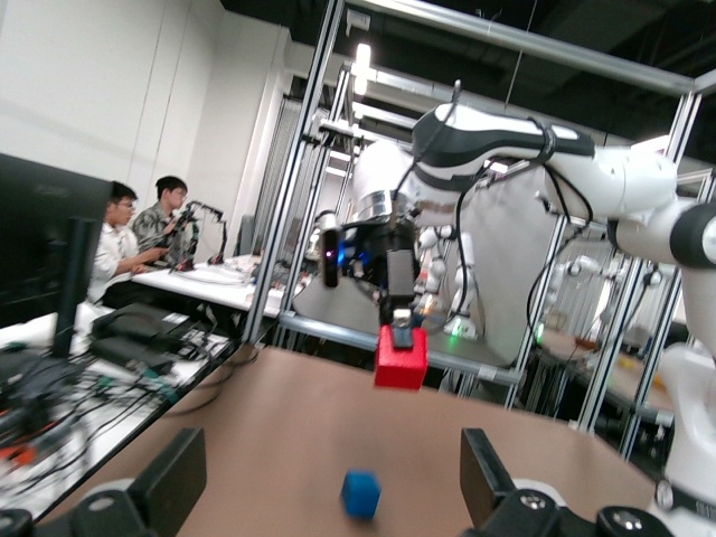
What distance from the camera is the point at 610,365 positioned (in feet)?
4.741

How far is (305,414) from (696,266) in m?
0.811

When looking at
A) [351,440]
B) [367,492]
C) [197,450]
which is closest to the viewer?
[197,450]

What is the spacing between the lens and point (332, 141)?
4.499 ft

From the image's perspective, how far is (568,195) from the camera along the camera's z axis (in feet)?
2.033

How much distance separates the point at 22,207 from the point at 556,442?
1.430m

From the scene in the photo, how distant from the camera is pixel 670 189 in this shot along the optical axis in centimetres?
59.8

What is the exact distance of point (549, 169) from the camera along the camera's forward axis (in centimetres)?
59.8

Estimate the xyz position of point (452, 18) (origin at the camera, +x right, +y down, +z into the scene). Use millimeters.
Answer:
(286, -800, 1351)

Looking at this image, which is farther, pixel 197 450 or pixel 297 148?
pixel 297 148

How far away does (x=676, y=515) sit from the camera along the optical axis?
759 millimetres

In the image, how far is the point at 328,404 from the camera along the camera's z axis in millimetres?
1122

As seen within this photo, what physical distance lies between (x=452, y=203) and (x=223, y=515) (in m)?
0.565

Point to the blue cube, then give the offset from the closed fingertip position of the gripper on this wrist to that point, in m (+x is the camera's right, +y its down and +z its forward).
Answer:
(360, 492), offset (0.009, 0.293, 0.534)

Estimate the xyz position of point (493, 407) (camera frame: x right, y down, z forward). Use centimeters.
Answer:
(44.7, 45.5, 146.2)

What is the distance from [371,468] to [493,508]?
2.671ft

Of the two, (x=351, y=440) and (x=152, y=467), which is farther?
(x=351, y=440)

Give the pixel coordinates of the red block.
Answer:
(402,363)

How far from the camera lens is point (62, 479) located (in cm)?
60.4
